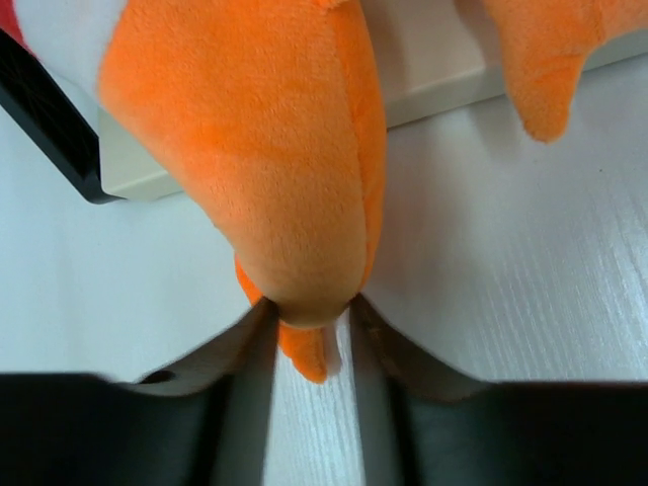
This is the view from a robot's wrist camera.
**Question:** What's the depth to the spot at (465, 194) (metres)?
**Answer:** 0.14 m

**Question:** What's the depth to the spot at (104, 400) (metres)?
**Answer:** 0.03 m

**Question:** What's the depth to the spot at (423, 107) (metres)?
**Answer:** 0.14 m

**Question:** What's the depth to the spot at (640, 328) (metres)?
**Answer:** 0.12 m

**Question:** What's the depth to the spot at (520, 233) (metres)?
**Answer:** 0.13 m

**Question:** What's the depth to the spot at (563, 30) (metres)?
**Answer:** 0.09 m

